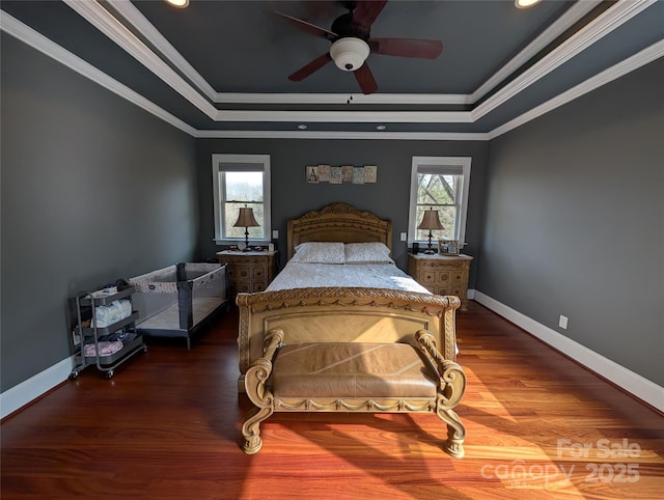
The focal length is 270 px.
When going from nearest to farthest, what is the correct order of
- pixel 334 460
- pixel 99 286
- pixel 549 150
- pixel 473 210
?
pixel 334 460, pixel 99 286, pixel 549 150, pixel 473 210

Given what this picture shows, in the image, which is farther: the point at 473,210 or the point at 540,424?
the point at 473,210

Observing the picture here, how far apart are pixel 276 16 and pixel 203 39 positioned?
0.76m

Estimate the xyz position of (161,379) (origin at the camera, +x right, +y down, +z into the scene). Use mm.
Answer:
(-1437, 1087, 2248)

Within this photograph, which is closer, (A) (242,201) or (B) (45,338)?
(B) (45,338)

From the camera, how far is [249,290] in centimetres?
397

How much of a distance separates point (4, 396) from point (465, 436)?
3017 mm

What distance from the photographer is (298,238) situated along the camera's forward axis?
4184mm

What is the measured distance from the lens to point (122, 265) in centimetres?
281

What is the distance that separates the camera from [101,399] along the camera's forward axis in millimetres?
1982

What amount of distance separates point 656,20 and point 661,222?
1.33 m

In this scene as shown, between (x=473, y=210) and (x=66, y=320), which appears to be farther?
(x=473, y=210)

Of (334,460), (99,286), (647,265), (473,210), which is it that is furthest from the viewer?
(473,210)

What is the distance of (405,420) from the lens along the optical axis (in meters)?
1.85

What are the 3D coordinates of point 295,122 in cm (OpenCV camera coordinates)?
(-50, -173, 364)

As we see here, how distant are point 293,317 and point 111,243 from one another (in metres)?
2.14

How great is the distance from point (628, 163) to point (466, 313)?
234 centimetres

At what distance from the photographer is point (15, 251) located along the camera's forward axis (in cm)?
186

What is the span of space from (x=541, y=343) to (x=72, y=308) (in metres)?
4.56

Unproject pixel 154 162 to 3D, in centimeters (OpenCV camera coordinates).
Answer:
(-217, -107, 326)

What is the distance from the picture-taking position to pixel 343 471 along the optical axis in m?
1.47

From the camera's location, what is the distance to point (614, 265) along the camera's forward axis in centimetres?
227

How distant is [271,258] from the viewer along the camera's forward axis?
4012 mm
